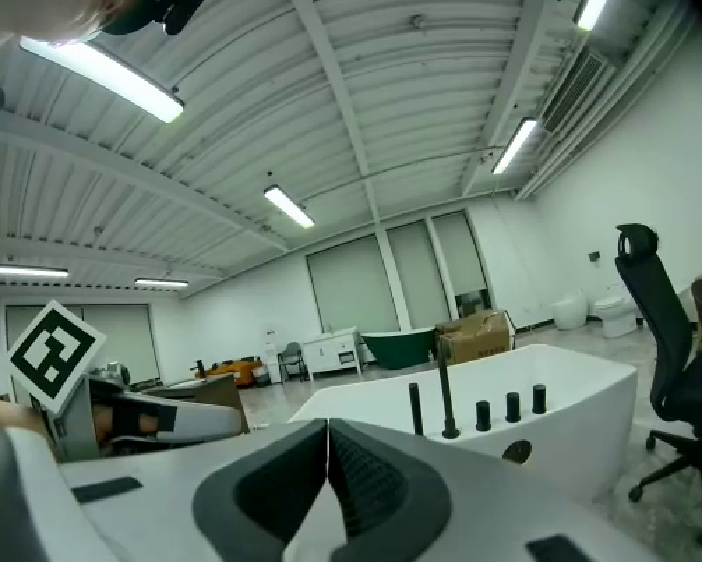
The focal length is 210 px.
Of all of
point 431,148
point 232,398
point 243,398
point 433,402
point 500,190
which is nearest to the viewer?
point 433,402

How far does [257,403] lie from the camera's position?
2.821 metres

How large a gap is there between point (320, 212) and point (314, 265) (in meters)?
1.275

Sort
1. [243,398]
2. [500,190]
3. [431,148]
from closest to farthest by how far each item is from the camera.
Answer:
[431,148] → [243,398] → [500,190]

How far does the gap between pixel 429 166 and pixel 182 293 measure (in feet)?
21.653

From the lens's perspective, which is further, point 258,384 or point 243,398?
point 258,384

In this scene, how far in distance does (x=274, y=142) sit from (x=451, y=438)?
2678mm

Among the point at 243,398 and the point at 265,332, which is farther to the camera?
the point at 265,332

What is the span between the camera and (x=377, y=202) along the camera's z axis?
3965 millimetres

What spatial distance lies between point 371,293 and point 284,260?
6.874 ft

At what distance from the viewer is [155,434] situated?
8.7 centimetres

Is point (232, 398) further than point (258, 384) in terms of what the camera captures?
No

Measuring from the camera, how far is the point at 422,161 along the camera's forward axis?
2.672 metres

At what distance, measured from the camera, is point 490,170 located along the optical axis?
3.369m

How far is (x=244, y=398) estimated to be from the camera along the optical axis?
10.440ft

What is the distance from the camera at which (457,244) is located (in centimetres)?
413.7

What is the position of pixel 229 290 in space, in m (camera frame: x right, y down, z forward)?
(-3.033, 0.180, 4.790)

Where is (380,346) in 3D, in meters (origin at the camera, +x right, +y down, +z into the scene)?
(0.502, 1.080, 3.395)

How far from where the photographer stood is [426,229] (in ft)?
14.037

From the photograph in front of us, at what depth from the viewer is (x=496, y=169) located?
2800 millimetres

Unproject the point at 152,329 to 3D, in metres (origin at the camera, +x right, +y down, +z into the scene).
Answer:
(-5.026, 1.081, 3.935)

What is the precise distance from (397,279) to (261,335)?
3.101 meters

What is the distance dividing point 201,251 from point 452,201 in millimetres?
5113
